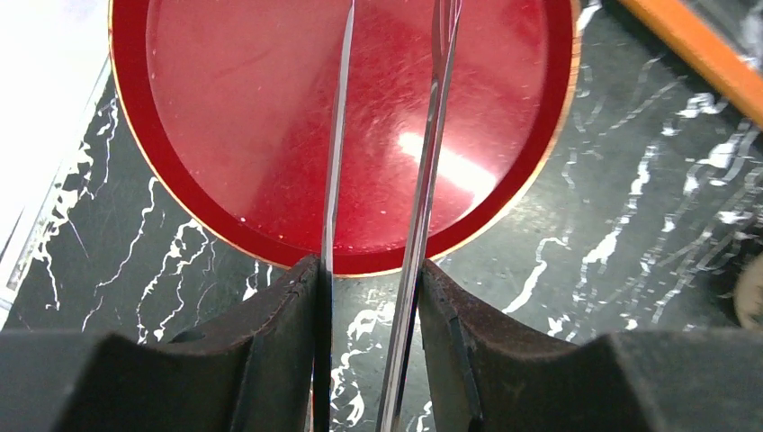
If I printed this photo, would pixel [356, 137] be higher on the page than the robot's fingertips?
Yes.
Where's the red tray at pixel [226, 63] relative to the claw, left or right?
Left.
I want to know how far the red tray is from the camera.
27.1 cm.
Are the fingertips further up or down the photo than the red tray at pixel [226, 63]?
Down.
